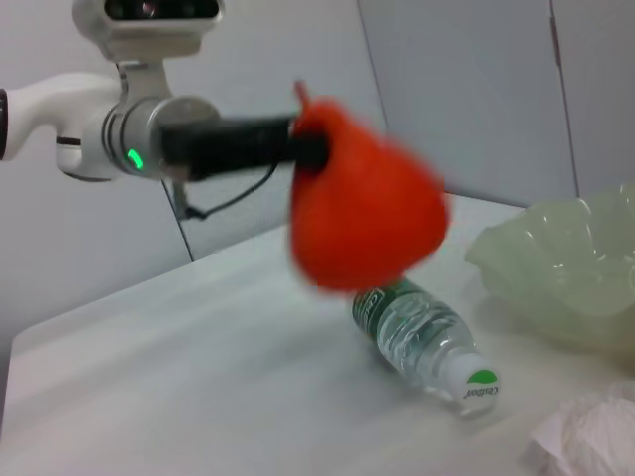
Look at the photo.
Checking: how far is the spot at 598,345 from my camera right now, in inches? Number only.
16.7
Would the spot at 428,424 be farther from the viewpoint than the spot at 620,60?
Nope.
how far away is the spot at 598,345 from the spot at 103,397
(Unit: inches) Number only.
16.9
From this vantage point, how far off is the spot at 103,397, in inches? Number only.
22.3
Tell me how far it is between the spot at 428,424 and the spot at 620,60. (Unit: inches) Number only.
13.9
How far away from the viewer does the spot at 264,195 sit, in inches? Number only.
36.6
